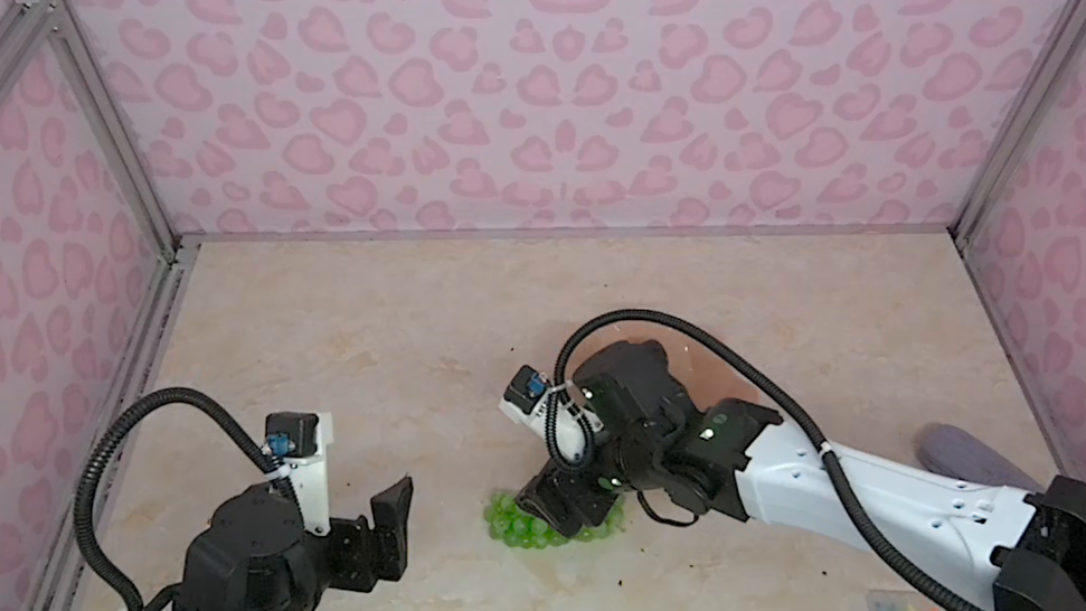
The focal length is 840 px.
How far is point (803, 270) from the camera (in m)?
1.205
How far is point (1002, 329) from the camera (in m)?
1.174
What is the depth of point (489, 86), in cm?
108.3
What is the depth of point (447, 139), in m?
1.145
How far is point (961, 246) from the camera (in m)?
1.251
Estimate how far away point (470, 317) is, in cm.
114.4
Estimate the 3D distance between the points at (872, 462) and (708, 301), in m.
0.621
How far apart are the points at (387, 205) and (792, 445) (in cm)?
79.4
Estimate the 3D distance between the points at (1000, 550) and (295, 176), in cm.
98.6
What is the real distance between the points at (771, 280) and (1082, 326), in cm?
37.8
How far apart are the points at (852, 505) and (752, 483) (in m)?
0.083
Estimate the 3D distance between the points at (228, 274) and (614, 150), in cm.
57.5
